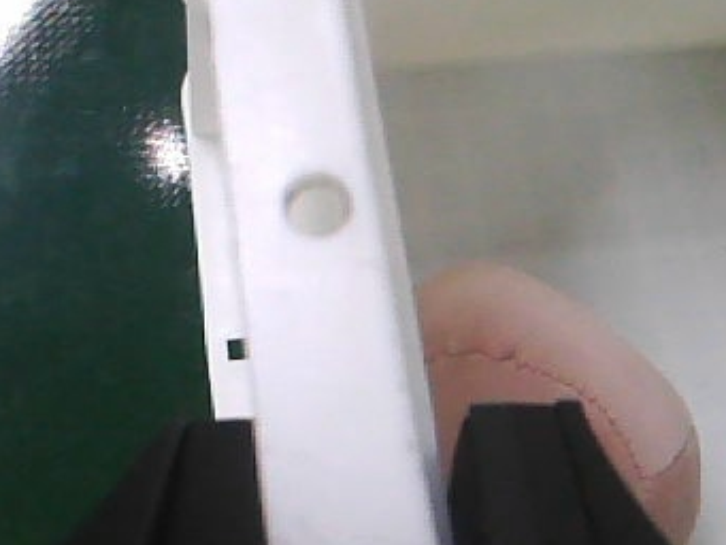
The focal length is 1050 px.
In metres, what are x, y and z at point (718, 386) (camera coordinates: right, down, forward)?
(0.111, 0.036, 0.335)

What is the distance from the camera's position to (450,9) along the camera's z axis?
32.8 centimetres

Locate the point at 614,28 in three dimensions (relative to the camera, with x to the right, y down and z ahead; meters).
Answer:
(0.085, -0.082, 0.353)

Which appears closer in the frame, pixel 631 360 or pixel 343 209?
pixel 343 209

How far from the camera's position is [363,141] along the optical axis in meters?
0.10

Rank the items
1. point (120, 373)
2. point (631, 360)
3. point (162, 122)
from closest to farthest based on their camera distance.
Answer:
point (631, 360) → point (120, 373) → point (162, 122)

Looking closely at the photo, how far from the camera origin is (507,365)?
0.830ft

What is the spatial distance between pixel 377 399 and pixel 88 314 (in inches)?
9.87

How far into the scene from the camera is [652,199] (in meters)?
0.35

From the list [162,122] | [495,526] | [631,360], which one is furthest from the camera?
[162,122]

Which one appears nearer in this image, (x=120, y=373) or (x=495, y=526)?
(x=495, y=526)

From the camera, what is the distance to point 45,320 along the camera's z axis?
0.33 metres

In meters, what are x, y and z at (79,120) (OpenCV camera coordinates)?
(-0.096, -0.052, 0.357)

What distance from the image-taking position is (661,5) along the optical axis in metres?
0.34

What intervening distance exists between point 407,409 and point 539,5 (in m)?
0.26

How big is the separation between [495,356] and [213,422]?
0.516ft

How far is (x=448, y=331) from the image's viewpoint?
10.42 inches

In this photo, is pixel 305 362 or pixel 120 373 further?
pixel 120 373

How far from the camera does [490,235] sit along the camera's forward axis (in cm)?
34.2

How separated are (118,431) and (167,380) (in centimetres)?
2.1

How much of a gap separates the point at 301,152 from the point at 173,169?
0.845 feet

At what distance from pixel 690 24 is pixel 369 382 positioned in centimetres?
29.7

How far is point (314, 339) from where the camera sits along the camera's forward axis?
9.8cm
